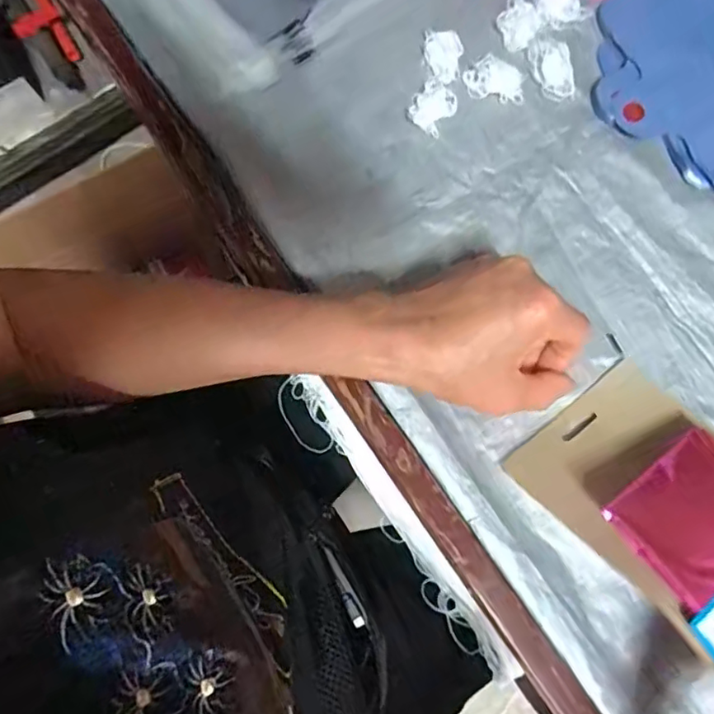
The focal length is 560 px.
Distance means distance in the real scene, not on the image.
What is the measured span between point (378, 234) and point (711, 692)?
13.75 inches

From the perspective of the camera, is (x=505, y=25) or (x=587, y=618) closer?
(x=587, y=618)

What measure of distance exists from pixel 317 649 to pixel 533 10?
0.489m

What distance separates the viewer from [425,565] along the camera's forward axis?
0.532 metres

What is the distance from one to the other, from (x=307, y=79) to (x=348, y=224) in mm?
116

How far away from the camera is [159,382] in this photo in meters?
0.309

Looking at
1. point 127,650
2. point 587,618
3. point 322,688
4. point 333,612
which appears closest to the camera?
point 127,650

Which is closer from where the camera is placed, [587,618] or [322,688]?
[587,618]

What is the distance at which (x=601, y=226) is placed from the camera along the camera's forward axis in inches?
15.40

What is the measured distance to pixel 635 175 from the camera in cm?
40.0

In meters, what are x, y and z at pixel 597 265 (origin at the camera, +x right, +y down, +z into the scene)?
(0.165, -0.063, 0.387)

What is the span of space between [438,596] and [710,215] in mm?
374

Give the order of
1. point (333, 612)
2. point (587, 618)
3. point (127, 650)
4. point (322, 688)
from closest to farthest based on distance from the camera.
point (127, 650), point (587, 618), point (322, 688), point (333, 612)

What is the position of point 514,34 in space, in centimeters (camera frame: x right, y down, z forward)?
(11.7, -24.0, 41.8)

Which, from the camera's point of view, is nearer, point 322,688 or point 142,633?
point 142,633

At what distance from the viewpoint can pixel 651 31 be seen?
42.1 cm

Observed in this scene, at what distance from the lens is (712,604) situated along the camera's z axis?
275 millimetres

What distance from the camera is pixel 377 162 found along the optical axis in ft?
1.319

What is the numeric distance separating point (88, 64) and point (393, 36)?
0.919 m

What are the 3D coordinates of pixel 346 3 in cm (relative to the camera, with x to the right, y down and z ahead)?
(-0.8, -26.5, 42.2)

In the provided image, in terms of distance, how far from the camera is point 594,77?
0.411 m

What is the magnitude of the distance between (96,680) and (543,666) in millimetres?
244

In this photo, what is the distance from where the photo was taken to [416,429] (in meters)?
0.352
